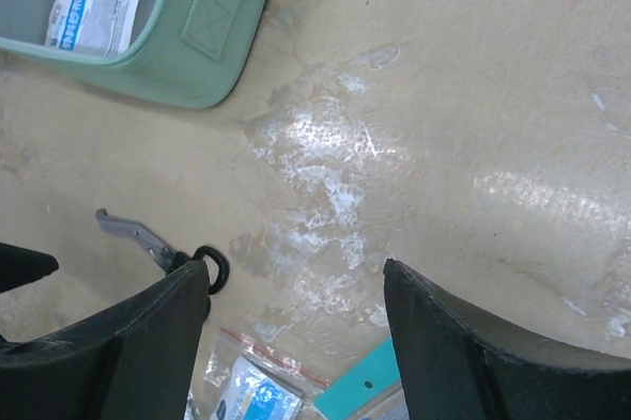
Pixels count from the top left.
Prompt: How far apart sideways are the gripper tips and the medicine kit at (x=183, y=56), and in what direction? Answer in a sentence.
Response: Centering the tool tip on the medicine kit at (x=183, y=56) calls for a sideways translation of 6.7 cm to the left.

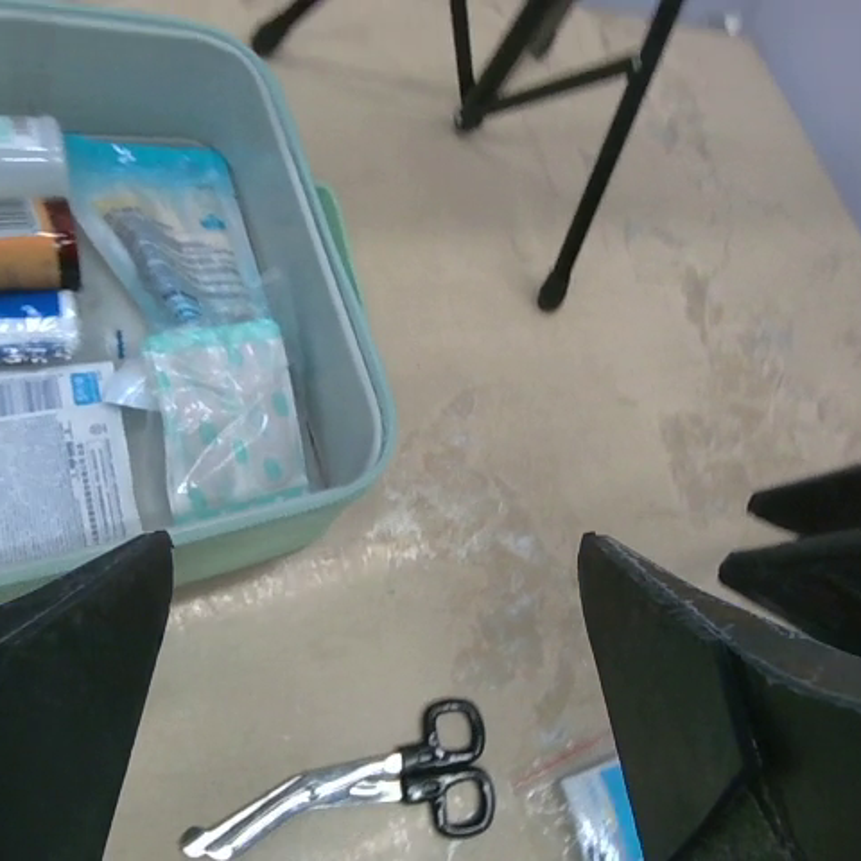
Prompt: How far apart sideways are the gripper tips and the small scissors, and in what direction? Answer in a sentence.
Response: Centering the tool tip on the small scissors calls for a sideways translation of 1.2 cm to the right.

